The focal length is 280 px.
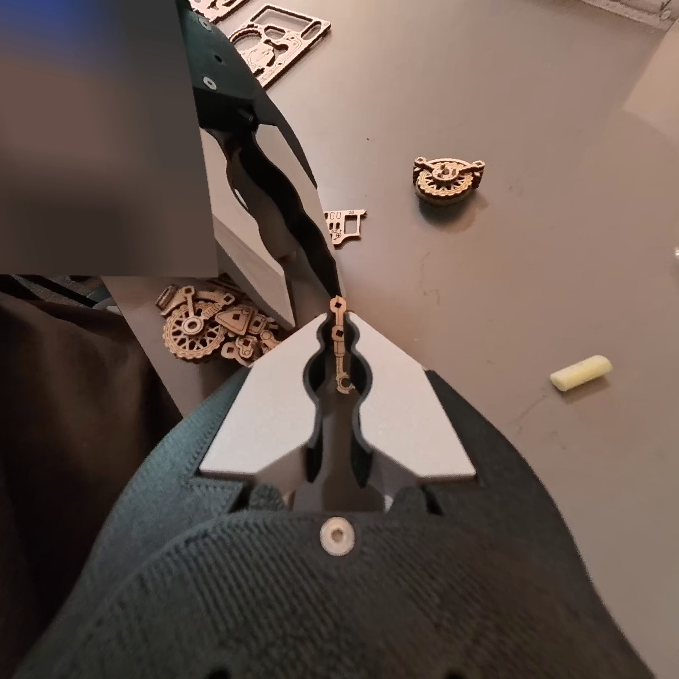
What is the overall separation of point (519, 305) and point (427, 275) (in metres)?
0.055

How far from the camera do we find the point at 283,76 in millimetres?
266

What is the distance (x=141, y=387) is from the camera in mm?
184

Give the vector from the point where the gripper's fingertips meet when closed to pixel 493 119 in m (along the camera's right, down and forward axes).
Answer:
(0.116, -0.152, 0.062)

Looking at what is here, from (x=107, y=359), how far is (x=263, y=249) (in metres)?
0.148

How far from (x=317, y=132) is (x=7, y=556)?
0.311 m

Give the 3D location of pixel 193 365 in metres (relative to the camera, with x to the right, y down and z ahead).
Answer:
(-0.092, 0.017, 0.181)

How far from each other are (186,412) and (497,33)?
390 millimetres

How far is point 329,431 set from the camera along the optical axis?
157 millimetres

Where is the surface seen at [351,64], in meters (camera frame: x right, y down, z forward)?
(0.011, -0.249, 0.258)

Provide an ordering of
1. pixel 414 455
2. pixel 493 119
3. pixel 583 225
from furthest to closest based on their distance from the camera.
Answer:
pixel 493 119
pixel 583 225
pixel 414 455

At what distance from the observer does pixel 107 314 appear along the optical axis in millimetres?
222

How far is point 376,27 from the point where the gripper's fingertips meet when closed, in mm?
309

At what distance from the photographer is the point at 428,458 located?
0.220ft

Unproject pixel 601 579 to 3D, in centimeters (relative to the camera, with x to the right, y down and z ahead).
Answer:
(11.2, 10.3, 12.2)

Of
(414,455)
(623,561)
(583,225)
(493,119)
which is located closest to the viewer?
(414,455)

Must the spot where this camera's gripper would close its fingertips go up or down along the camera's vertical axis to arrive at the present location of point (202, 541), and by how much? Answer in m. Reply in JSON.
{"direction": "down", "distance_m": 0.049}

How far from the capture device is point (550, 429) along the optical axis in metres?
0.143

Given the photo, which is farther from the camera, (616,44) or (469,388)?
(616,44)

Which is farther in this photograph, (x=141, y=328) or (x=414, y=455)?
(x=141, y=328)

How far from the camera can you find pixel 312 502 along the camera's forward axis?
0.147m

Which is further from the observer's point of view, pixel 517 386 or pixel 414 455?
pixel 517 386

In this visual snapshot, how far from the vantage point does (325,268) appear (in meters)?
0.157

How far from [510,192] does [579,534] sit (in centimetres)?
19.7

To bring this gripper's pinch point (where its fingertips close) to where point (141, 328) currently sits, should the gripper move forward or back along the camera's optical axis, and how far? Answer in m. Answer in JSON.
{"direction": "forward", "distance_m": 0.043}

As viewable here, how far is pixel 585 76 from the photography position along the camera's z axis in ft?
0.710

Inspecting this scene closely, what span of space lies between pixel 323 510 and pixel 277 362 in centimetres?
9.3
